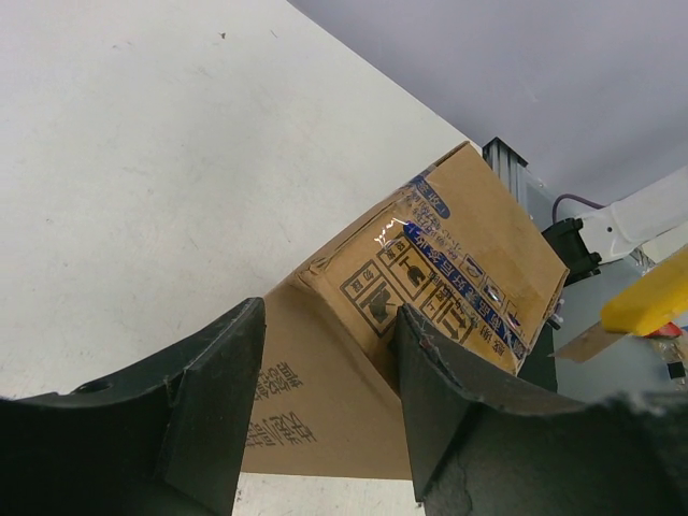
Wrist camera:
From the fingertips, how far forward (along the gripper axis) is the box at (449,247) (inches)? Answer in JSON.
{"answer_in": 1.9}
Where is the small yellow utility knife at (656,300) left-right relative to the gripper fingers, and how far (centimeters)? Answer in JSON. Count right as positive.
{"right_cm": 10.6}
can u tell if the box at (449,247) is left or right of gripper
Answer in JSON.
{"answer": "right"}
